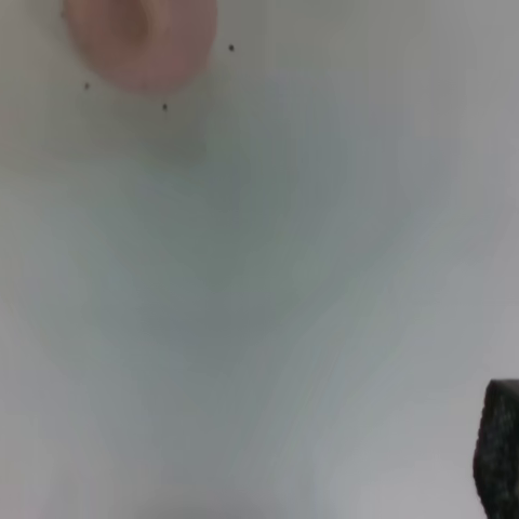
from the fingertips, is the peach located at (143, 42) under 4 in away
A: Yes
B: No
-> B
